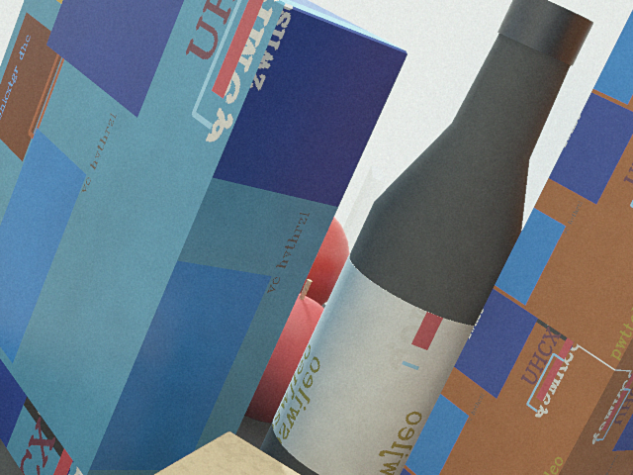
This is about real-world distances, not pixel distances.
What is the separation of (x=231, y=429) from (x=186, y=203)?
97 mm

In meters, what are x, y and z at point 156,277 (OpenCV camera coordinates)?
(-0.052, 0.013, 0.361)

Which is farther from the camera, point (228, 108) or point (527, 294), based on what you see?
point (527, 294)

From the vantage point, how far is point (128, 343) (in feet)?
1.21

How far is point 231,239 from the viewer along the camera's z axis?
364 millimetres

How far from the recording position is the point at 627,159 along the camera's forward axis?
0.37 meters

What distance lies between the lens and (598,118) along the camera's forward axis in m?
0.38

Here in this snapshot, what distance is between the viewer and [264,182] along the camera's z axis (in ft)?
1.18

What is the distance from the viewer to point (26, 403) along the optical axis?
1.344ft

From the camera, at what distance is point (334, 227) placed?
0.68m

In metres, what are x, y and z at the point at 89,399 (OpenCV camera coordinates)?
(-0.078, 0.056, 0.379)

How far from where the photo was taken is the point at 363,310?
1.323ft

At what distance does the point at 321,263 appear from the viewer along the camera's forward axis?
66.2 cm

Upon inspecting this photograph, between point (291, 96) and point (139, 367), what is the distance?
0.10m

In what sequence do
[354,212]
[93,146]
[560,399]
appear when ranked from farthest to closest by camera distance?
[354,212], [93,146], [560,399]

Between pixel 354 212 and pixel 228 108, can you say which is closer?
pixel 228 108

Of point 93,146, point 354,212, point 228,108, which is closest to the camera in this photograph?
point 228,108

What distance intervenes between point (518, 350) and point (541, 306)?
0.059 feet

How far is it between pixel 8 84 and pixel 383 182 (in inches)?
118.01

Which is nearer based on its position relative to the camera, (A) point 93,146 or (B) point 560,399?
(B) point 560,399

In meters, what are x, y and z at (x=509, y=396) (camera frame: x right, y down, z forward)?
(0.068, 0.056, 0.386)

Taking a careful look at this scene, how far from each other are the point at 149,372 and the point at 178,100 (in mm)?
92

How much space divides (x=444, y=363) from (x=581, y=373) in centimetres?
5.5
